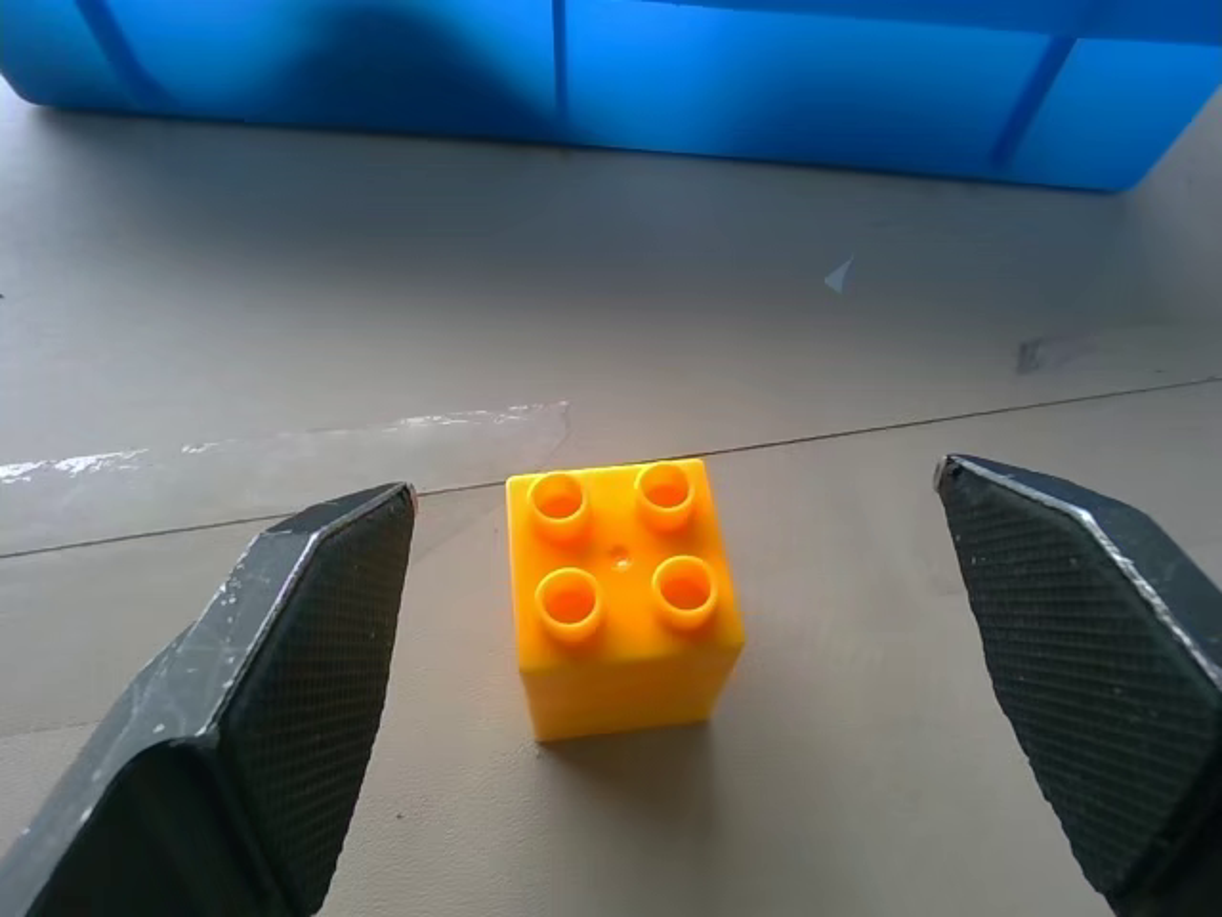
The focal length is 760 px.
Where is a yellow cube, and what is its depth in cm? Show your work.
Position in the image: (621, 597)
Edges: (513, 611), (733, 583)
Size in the image = sqrt((733 - 513)^2 + (611 - 583)^2) = 222 px
Actual size ≈ 3.0 cm
Depth = focal length * actual size / size in the image = 760 * 3.0 / 222 = 10.3 cm
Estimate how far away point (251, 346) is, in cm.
17.2
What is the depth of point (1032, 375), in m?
0.177
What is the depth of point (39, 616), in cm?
13.6
